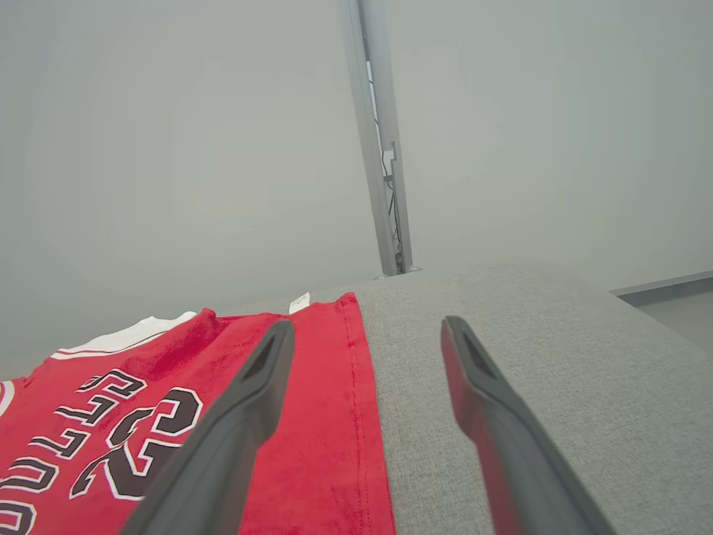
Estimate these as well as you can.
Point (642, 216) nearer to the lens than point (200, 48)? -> no
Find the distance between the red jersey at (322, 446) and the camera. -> Depth: 0.25 metres.
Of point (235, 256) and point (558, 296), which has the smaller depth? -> point (558, 296)
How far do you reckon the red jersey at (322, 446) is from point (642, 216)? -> Roughly 0.88 metres in a straight line.
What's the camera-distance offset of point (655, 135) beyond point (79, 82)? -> Something like 0.14 metres.
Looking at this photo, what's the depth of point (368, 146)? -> 0.68 metres from the camera.
